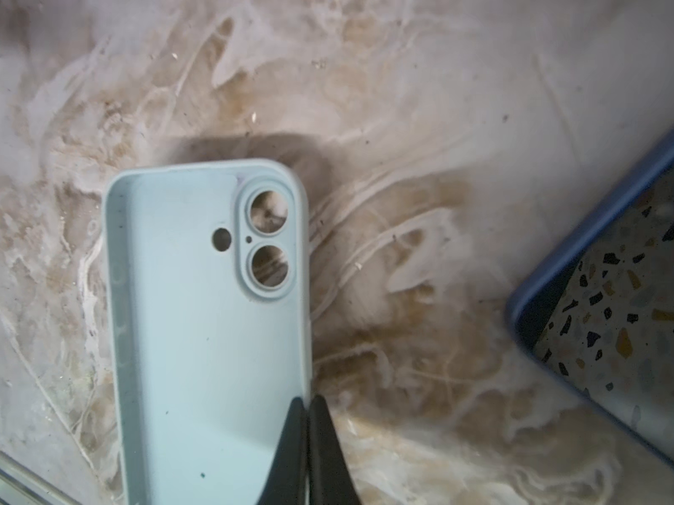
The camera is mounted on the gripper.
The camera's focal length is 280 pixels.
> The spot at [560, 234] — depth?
I'd estimate 8.6 cm.
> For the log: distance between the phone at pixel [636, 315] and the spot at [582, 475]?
About 5.4 cm.
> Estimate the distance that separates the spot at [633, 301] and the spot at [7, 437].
Roughly 34.3 cm.
